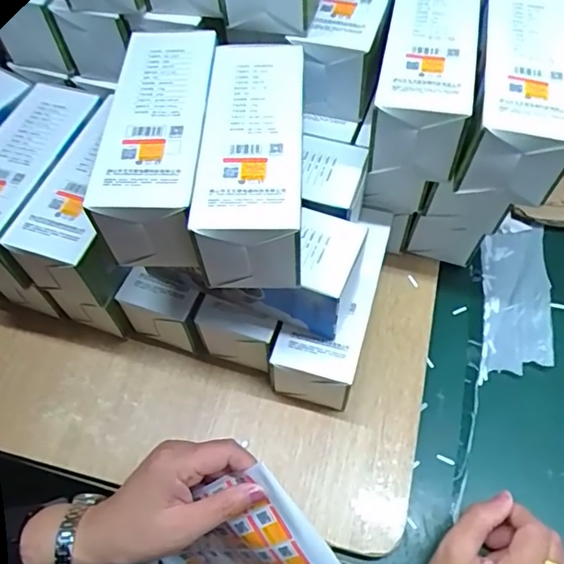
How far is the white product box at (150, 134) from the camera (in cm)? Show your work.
Endpoints: (157, 32), (138, 264)
Actual size ≈ 17.3 cm
Size in pixels = √((157 - 138)² + (264 - 32)²) = 233 px
Focal length ≈ 520 px
Depth = focal length × actual size / size in pixels = 520 × 17.3 / 233 = 38.6 cm
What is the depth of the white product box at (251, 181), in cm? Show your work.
Endpoints: (247, 45), (242, 288)
Actual size ≈ 17.6 cm
Size in pixels = √((247 - 242)² + (288 - 45)²) = 243 px
Depth = focal length × actual size / size in pixels = 520 × 17.6 / 243 = 37.7 cm
